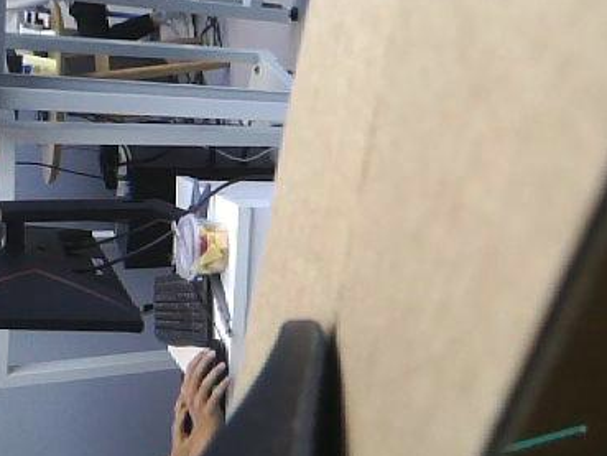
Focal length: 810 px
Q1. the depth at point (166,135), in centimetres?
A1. 234.0

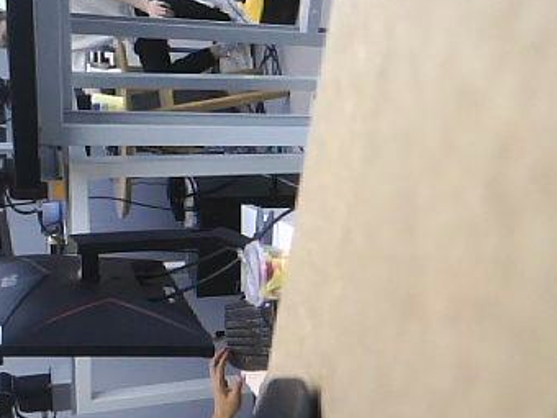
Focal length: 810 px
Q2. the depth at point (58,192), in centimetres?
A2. 213.5

